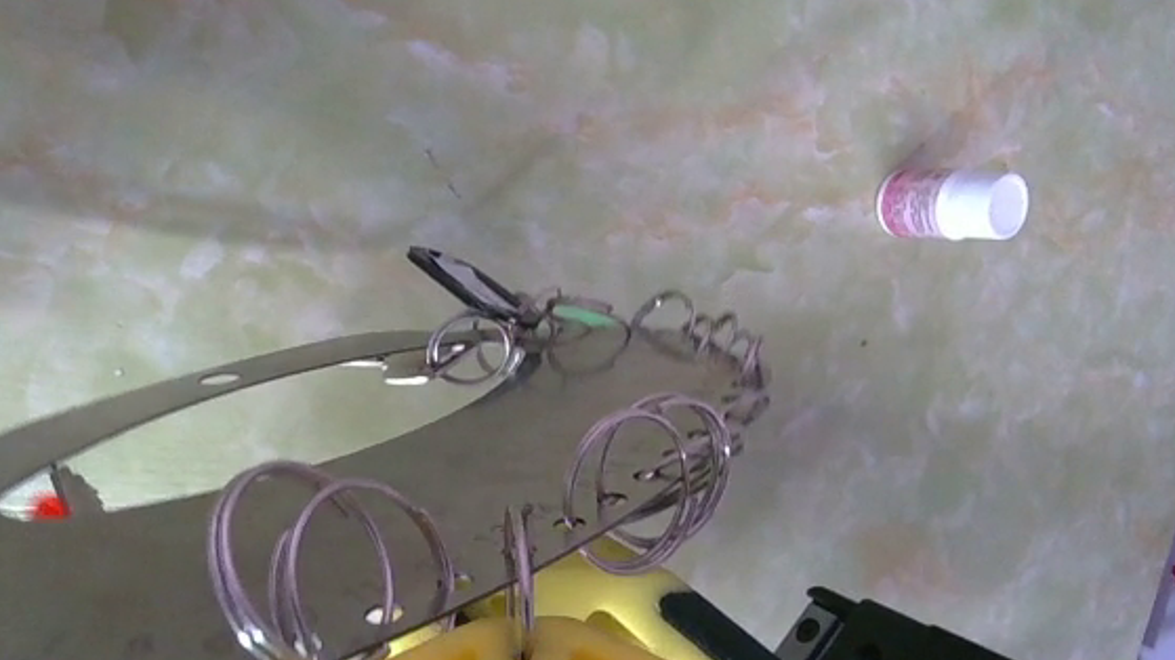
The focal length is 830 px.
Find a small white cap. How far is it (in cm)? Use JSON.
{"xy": [982, 207], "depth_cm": 31.4}
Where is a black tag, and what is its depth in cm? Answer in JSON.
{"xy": [463, 280], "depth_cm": 26.9}
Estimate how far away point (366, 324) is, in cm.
26.1
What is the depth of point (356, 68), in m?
0.24
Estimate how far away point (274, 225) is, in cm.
24.3
